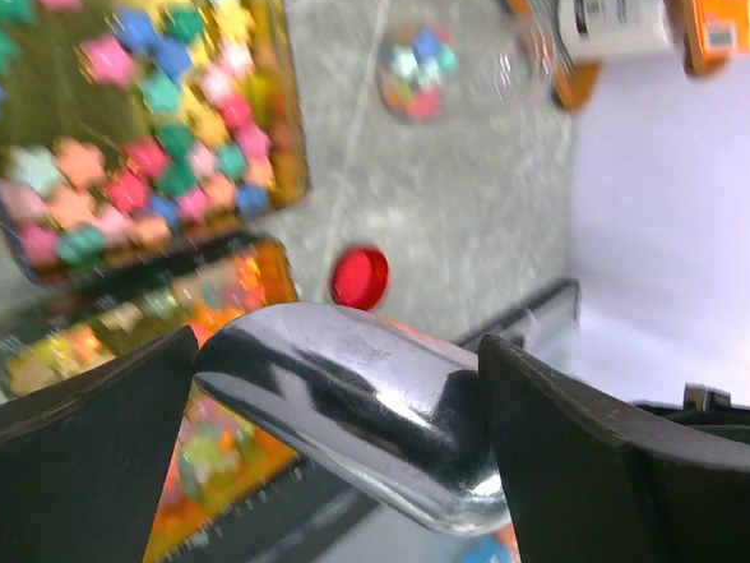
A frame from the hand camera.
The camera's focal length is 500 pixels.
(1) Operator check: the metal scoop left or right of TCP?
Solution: right
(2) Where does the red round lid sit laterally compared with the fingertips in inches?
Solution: right by 0.3
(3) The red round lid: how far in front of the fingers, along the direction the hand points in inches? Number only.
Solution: 8.7
